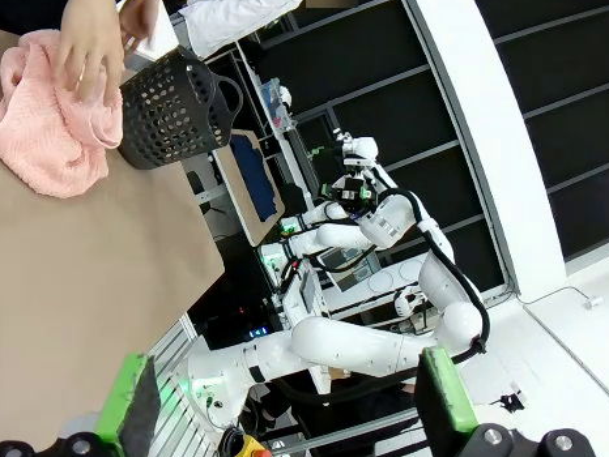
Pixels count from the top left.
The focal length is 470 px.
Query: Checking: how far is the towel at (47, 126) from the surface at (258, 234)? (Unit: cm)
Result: Approximately 165.9cm
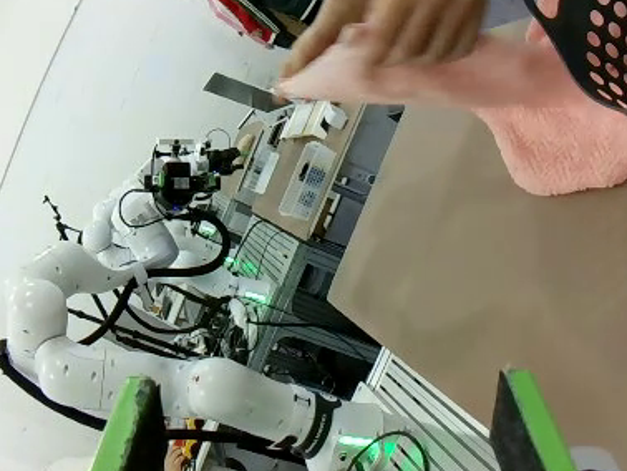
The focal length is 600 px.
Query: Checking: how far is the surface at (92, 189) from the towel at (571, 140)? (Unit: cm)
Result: Approximately 365.6cm
